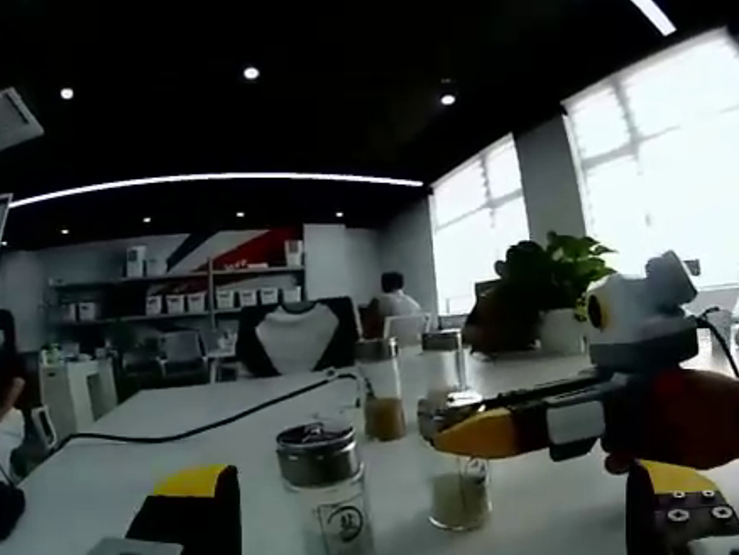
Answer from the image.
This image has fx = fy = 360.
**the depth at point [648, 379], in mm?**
149mm

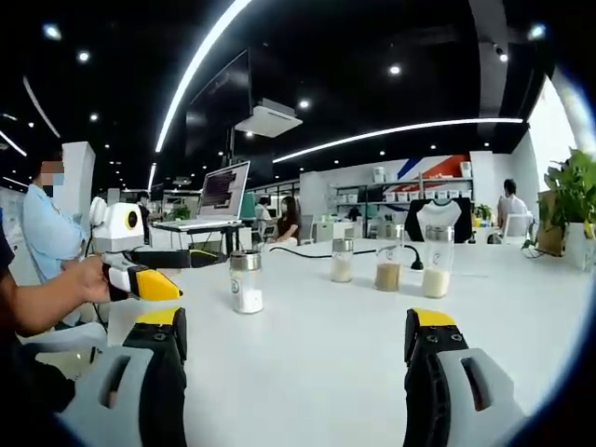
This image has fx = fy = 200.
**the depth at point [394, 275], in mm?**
311mm

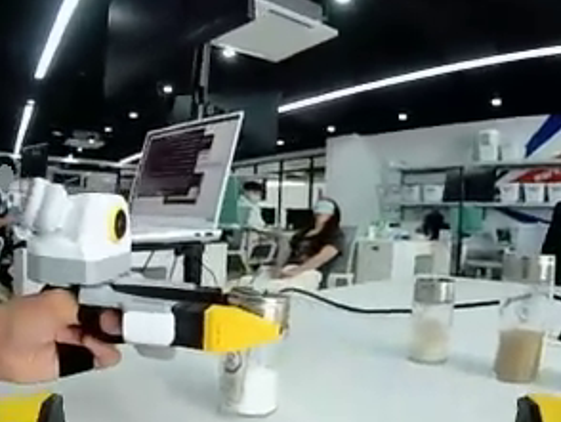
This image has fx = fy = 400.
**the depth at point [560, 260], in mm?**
993mm

